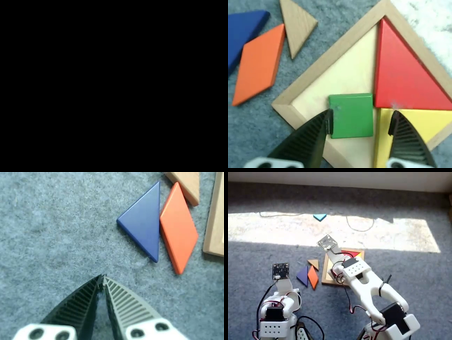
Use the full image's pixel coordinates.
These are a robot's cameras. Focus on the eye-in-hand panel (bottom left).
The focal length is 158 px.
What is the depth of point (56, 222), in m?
0.131
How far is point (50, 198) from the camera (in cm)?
13.1
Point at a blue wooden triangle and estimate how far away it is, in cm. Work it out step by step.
Pixel: (143, 224)
Opposite edges: (116, 221), (159, 222)
Size in the image = √((159 − 116)² + (222 − 221)²) = 43 px
True size ≈ 3.4 cm
Distance = focal length × true size / size in the image = 158 × 3.4 / 43 = 12.5 cm
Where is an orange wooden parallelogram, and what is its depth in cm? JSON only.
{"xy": [178, 229], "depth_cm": 12.7}
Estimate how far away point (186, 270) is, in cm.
13.5
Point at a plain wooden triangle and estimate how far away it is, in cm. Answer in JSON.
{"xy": [187, 184], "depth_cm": 12.7}
